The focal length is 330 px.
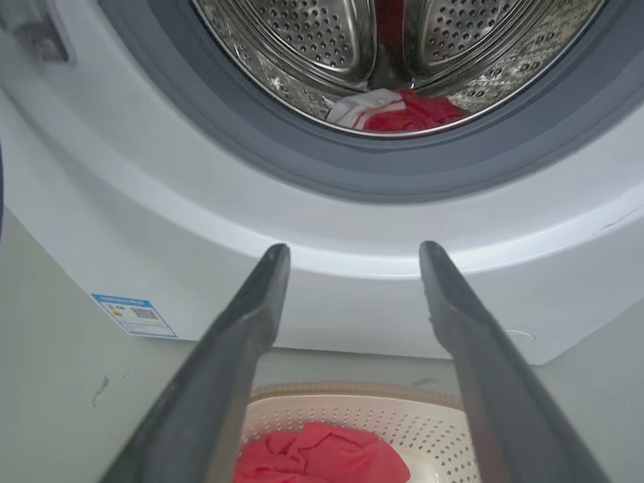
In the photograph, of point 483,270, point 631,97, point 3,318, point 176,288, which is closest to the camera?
point 631,97

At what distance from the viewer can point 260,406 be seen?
13.25 inches

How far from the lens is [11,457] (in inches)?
16.84

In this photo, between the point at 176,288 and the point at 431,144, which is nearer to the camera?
the point at 431,144

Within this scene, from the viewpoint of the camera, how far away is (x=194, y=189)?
11.09 inches

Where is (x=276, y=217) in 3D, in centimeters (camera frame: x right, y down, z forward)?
(-4.0, -2.1, 29.6)

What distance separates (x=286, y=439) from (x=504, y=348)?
37.0 cm

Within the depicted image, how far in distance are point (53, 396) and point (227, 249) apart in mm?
381

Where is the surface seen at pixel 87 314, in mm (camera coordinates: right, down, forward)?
(-361, 112, 547)

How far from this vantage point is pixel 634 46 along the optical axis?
0.159 m

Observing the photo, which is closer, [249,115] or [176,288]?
[249,115]

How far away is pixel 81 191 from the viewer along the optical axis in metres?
0.271

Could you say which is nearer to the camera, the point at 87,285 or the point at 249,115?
the point at 249,115

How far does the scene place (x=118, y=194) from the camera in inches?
10.53

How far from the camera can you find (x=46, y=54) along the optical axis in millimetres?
207

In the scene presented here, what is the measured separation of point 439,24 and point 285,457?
0.629 meters

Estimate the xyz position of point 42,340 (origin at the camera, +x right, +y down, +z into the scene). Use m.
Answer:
(-0.411, 0.146, 0.522)

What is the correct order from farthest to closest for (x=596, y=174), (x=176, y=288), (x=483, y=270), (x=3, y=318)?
(x=3, y=318) → (x=176, y=288) → (x=483, y=270) → (x=596, y=174)

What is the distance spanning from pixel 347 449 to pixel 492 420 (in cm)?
36.5

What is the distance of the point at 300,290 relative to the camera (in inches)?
13.72

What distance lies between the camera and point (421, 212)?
271 millimetres

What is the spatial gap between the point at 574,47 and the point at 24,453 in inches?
28.22

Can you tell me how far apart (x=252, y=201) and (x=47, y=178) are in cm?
15.0
